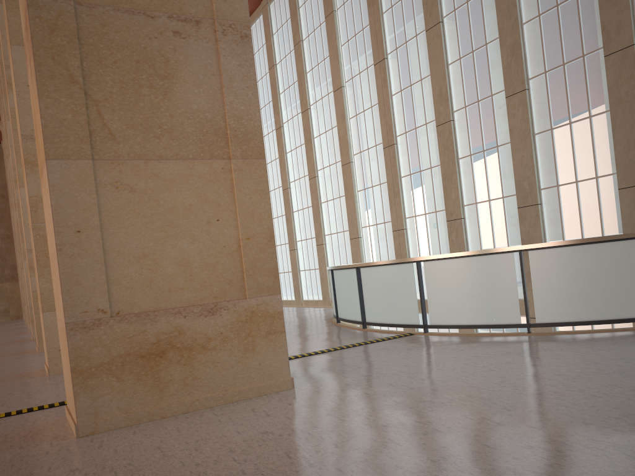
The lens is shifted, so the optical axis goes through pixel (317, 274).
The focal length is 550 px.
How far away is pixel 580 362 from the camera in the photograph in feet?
26.0

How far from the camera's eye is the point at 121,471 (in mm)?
5427

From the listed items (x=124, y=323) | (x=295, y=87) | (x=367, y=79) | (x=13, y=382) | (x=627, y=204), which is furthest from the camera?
(x=295, y=87)

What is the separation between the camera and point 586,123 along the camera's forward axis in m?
15.2

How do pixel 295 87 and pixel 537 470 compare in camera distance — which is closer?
pixel 537 470

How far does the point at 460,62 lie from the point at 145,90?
14385mm

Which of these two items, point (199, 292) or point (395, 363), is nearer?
point (199, 292)

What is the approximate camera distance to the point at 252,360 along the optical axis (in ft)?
26.6

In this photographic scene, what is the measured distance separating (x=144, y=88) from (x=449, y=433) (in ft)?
19.4

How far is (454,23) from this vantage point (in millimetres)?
19039

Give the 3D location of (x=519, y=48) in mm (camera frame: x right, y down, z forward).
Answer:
(6145, -6860, 16654)

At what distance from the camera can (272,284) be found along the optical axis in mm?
8299

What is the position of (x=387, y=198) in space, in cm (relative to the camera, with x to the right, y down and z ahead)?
(300, -321, 2340)

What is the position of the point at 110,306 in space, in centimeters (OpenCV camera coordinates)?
(-271, 43, 720)

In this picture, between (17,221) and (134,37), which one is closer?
(134,37)

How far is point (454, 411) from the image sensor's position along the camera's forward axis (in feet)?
20.4

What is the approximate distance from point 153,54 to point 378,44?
669 inches

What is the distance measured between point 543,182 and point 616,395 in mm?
11821

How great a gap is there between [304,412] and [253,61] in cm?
523

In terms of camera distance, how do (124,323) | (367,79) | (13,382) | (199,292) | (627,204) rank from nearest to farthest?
(124,323) < (199,292) < (13,382) < (627,204) < (367,79)

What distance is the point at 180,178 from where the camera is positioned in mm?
7720

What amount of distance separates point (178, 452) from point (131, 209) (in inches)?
131

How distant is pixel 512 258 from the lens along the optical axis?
36.0 feet
